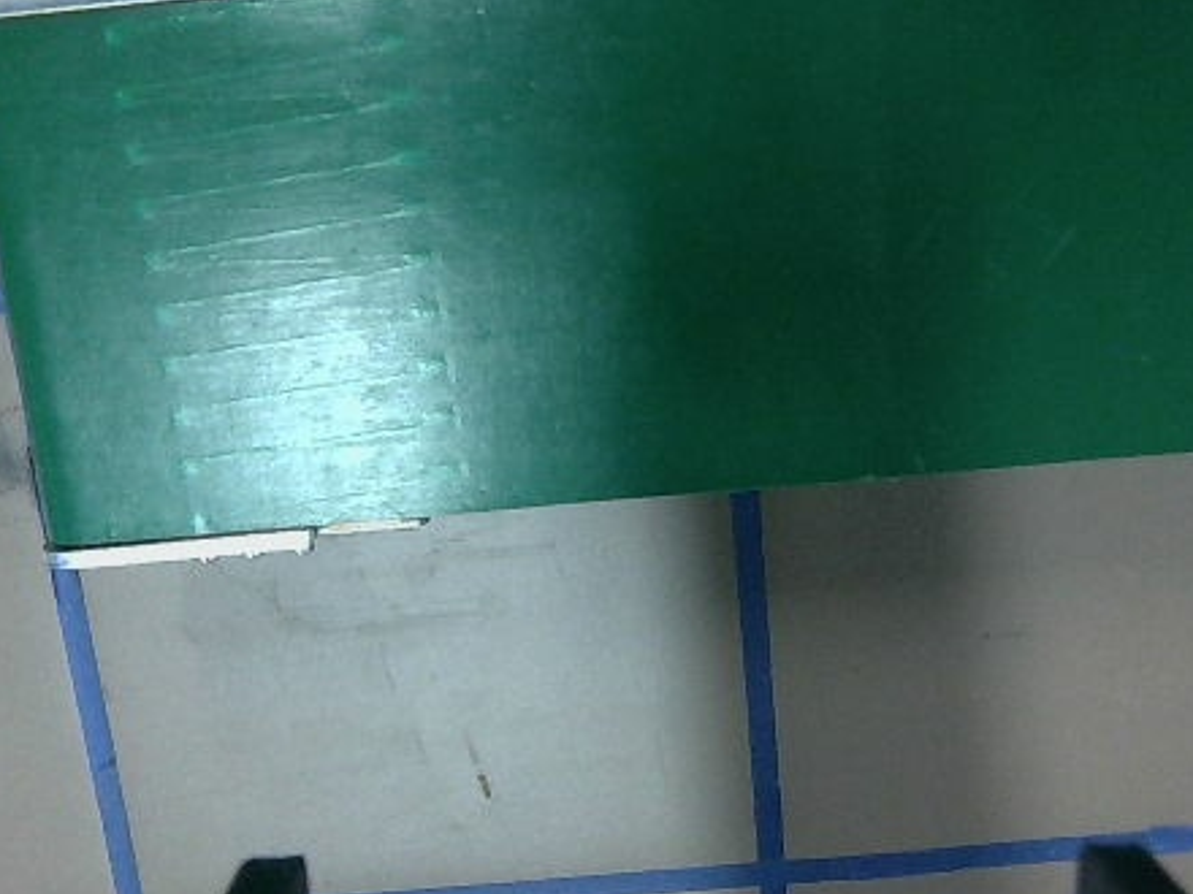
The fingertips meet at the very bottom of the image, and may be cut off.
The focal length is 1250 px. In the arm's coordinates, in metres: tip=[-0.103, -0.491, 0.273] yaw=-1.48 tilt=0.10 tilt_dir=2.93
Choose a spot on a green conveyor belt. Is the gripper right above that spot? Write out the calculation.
Green conveyor belt: at (1056, 188)
Where the gripper would land: (650, 478)
Error right in the image: about 0.113 m
Error up in the image: about 0.083 m
Image right, in the arm's axes = (cos(yaw), sin(yaw)) = (cos(-1.48), sin(-1.48)) = (0.091, -0.996)
Image up, in the arm's axes = (-sin(yaw), cos(yaw)) = (0.996, 0.091)
Move = error right * image right + error up * image up = 0.113 * (0.091, -0.996) + 0.083 * (0.996, 0.091) = (0.093, -0.105) m
New position = tip + move = (-0.103, -0.491) + (0.093, -0.105) = (-0.010, -0.596) m
Length of the move = sqrt(0.093^2 + (-0.105)^2) = 0.140 m
Lined up (within 0.02 m)? 0.140 >= 0.02, so no
